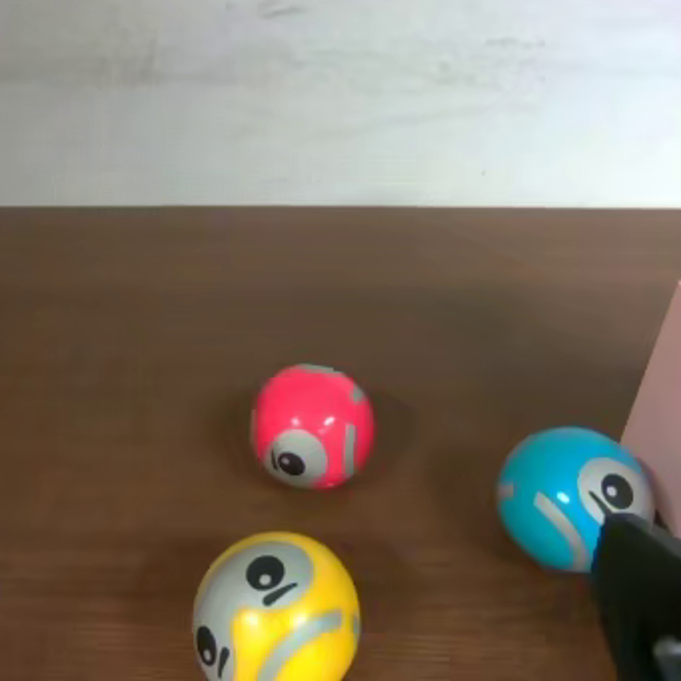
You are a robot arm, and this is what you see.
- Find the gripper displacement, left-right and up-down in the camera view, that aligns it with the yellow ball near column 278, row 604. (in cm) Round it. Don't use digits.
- left by zero centimetres; down by ten centimetres
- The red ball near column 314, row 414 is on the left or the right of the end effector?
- right
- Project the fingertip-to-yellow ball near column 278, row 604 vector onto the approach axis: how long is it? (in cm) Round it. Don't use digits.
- seven centimetres
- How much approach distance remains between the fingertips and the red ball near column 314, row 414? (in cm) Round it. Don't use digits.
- seventeen centimetres
